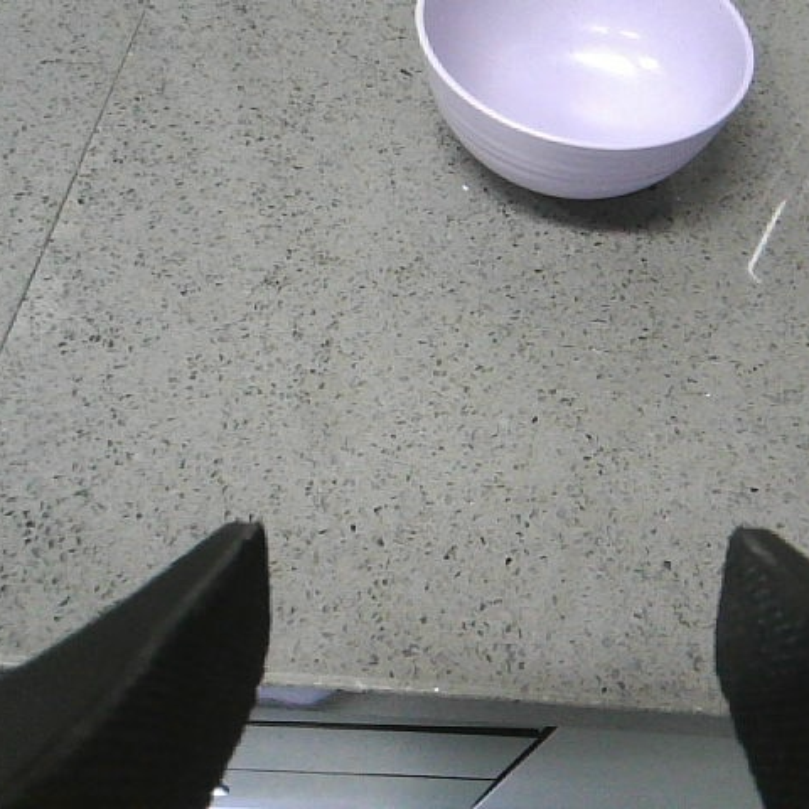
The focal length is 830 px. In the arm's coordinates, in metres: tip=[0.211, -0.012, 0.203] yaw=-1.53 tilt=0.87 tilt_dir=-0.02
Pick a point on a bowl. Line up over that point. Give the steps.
Bowl: at (585, 86)
Where the gripper would land: (446, 715)
Gap right in the image ≈ 0.053 m
Gap up in the image ≈ 0.269 m
Image right, in the arm's axes = (cos(yaw), sin(yaw)) = (cos(-1.53), sin(-1.53)) = (0.041, -0.999)
Image up, in the arm's axes = (-sin(yaw), cos(yaw)) = (0.999, 0.041)
Move = gap right × image right + gap up × image up = 0.053 × (0.041, -0.999) + 0.269 × (0.999, 0.041) = (0.271, -0.042) m
Goal = tip + move = (0.211, -0.012) + (0.271, -0.042) = (0.482, -0.054) m
Distance to move = √(0.271² + (-0.042)²) = 0.274 m
Lined up already (within 0.02 m)? 0.274 ≥ 0.02, so no
